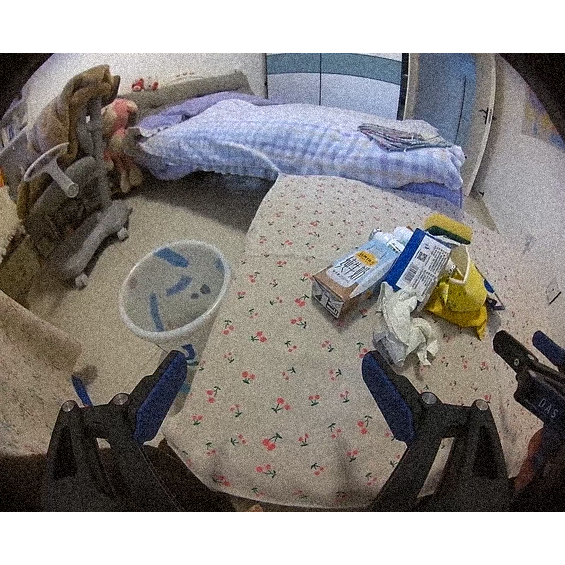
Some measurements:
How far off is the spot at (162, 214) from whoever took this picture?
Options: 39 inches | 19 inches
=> 39 inches
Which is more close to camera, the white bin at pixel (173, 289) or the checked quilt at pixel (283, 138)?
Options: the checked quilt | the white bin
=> the white bin
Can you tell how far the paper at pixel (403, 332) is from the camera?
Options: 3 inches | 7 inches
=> 7 inches
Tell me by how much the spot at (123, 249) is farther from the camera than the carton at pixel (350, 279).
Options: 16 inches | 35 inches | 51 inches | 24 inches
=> 24 inches
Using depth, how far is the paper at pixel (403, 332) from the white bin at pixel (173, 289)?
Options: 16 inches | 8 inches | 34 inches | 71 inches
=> 16 inches
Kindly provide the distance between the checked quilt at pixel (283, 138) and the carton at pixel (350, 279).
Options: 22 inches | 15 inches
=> 22 inches
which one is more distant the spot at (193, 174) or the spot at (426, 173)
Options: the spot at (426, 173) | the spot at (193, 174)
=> the spot at (193, 174)
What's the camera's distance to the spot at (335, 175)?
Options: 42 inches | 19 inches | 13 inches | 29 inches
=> 19 inches
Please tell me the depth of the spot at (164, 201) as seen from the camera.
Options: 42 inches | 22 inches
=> 42 inches
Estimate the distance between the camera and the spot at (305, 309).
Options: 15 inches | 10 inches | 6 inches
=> 10 inches
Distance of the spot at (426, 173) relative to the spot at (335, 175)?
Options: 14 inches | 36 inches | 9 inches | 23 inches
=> 9 inches
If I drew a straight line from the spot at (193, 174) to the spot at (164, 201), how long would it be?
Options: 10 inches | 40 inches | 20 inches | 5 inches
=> 10 inches
